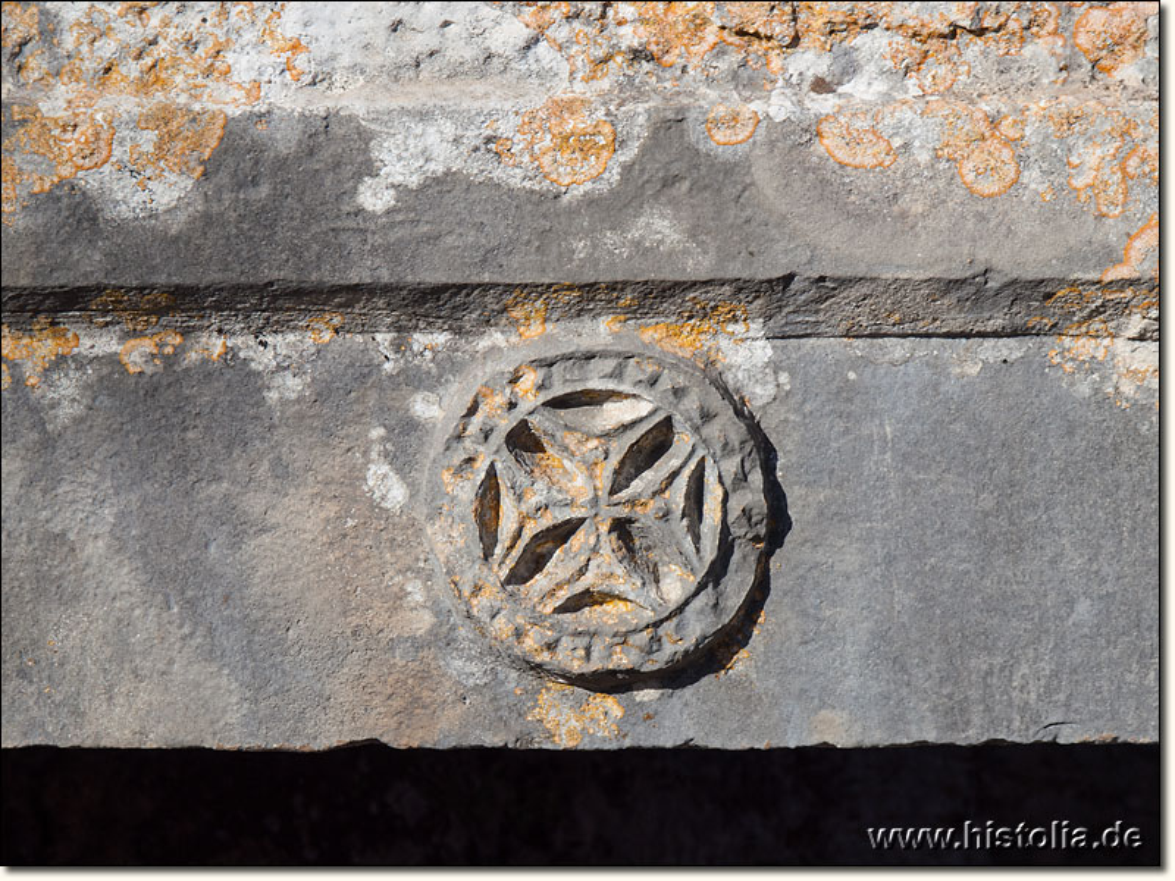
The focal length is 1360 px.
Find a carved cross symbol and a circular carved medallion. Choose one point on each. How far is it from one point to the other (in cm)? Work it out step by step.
Carved cross symbol: pixel (598, 507), depth ~ 97.3 cm
Circular carved medallion: pixel (599, 513), depth ~ 97.4 cm
Offset across the image ~ 0.4 cm
Depth offset = 97.4 - 97.3 = 0.1 cm
Total distance = sqrt(offset across the image**2 + depth offset**2) = sqrt(0.4**2 + 0.1**2) = 0.4 cm
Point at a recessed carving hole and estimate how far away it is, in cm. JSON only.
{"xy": [599, 410], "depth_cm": 99.5}
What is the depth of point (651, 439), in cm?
98.6
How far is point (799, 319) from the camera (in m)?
0.993
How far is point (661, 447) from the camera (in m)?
0.996
